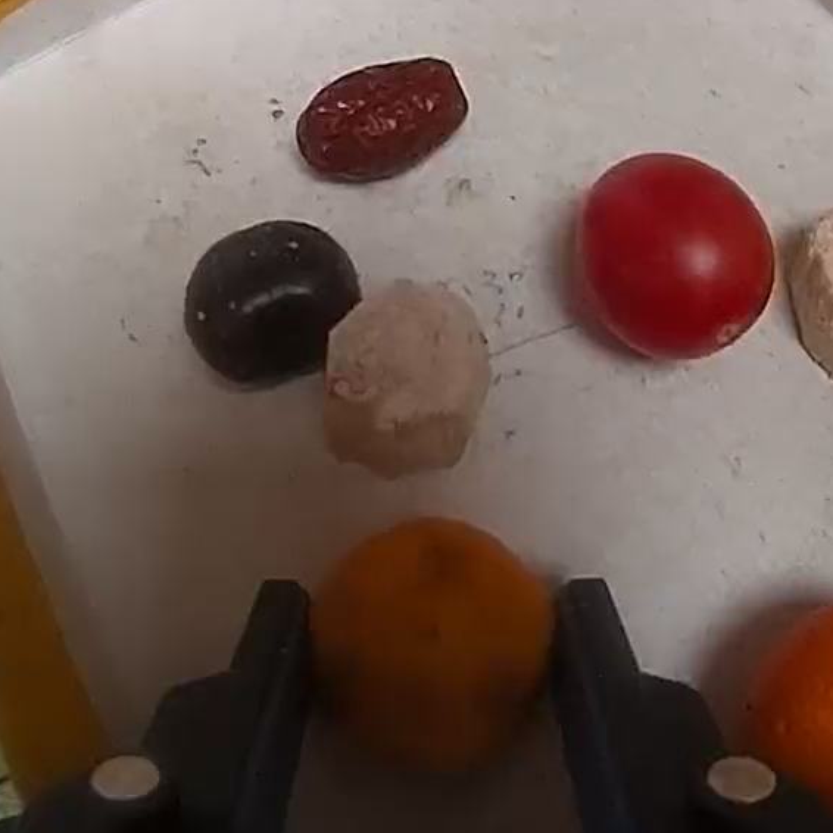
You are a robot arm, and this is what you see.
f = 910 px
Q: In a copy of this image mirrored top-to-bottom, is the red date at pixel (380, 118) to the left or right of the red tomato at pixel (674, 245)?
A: left
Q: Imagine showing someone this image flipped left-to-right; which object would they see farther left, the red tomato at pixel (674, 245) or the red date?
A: the red tomato
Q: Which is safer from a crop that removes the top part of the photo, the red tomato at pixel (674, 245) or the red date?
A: the red tomato
